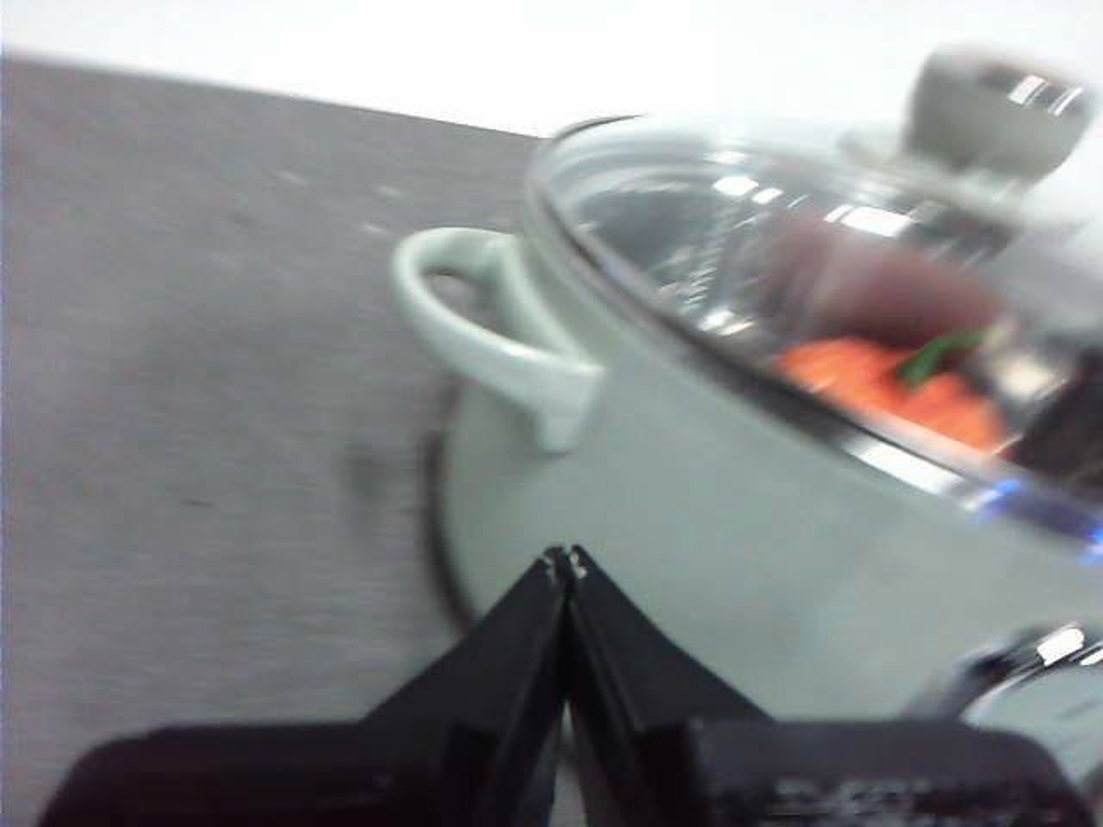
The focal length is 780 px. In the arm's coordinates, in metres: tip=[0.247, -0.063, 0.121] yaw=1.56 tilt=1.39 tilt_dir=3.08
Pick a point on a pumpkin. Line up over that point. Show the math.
Pumpkin: pixel (888, 385)
Going straight down, the gripper lands: below the picture
Gap right in the picture ≈ 0.110 m
Gap up in the picture ≈ 0.124 m
Picture right, in the arm's axes = (cos(yaw), sin(yaw)) = (cos(1.56), sin(1.56)) = (0.011, 1.000)
Picture up, in the arm's axes = (-sin(yaw), cos(yaw)) = (-1.000, 0.011)
Move = gap right × picture right + gap up × picture up = 0.110 × (0.011, 1.000) + 0.124 × (-1.000, 0.011) = (-0.123, 0.111) m
Target = tip + move = (0.247, -0.063) + (-0.123, 0.111) = (0.124, 0.048) m
Length of the move = √((-0.123)² + 0.111²) = 0.166 m
Lined up before the move (within 0.02 m)? 0.166 ≥ 0.02, so no
